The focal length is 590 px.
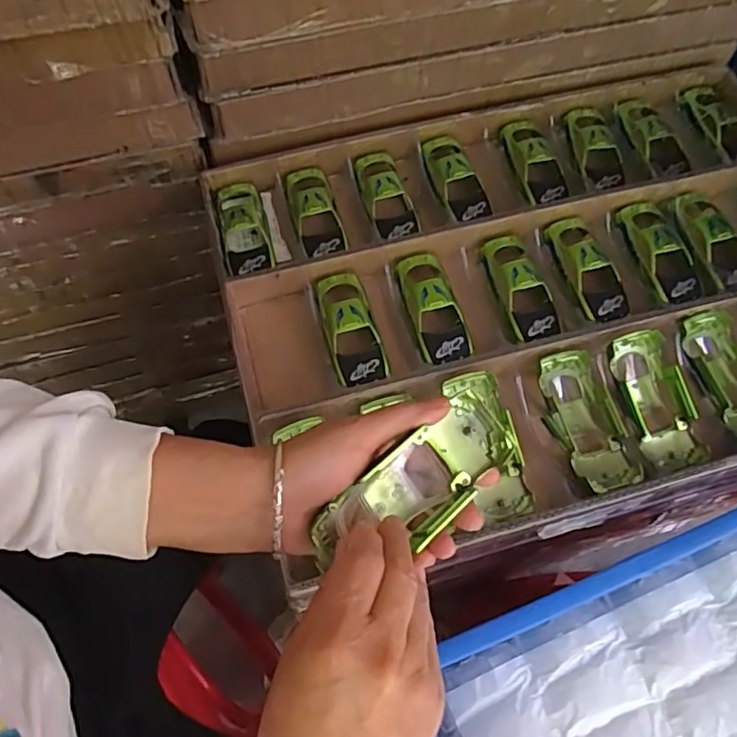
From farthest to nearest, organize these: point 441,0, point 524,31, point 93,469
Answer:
point 524,31, point 441,0, point 93,469

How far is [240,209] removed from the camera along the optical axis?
2.064ft

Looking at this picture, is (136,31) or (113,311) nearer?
(136,31)

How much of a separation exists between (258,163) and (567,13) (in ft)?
1.200

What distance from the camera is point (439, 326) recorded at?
0.582 metres

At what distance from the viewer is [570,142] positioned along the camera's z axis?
69.2cm

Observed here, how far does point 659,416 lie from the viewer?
1.835 ft

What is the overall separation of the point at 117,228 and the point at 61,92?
19.2cm

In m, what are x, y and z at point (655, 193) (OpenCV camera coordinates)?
(0.315, -0.192, 0.649)

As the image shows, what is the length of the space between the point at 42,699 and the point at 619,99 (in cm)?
80.0

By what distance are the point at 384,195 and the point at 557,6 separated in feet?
0.858

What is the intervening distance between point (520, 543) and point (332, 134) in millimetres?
478

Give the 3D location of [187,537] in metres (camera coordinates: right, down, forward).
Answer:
(-0.099, 0.093, 0.322)

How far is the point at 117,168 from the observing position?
63.2cm

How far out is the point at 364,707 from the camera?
240mm

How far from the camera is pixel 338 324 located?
0.569 meters

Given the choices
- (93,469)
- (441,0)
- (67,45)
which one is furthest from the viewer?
(441,0)

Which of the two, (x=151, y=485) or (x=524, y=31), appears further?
(x=524, y=31)

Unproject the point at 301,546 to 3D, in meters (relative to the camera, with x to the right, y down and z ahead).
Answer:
(-0.038, 0.101, 0.333)

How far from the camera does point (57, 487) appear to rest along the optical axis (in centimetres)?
30.5

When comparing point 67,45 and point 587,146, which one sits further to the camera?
point 587,146

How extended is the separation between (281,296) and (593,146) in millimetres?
398

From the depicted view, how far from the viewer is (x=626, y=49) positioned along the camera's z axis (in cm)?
69.5
